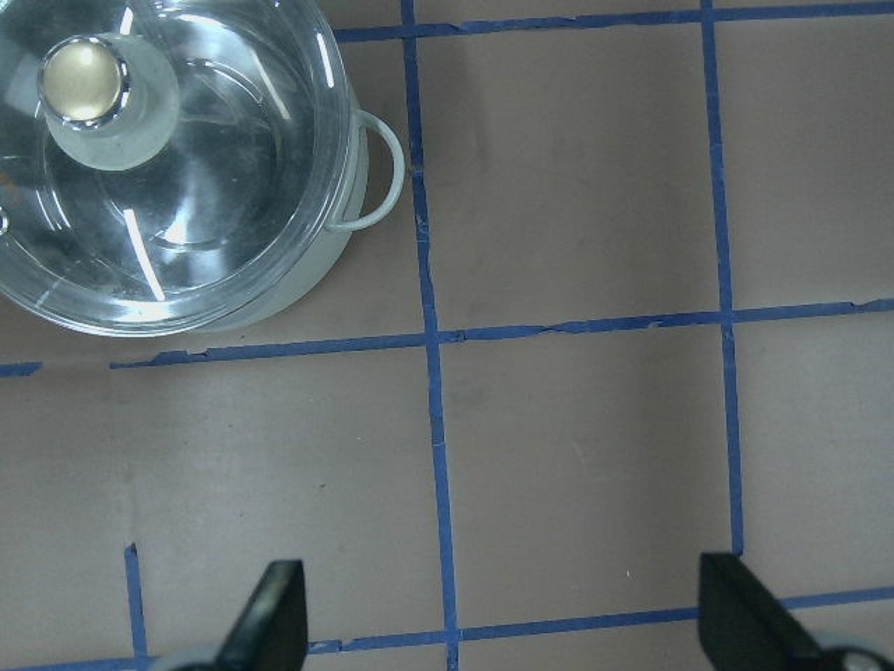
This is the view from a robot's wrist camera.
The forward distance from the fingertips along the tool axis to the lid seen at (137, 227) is 0.278 meters.
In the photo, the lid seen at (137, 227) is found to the left of the gripper.
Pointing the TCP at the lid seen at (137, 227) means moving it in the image up.
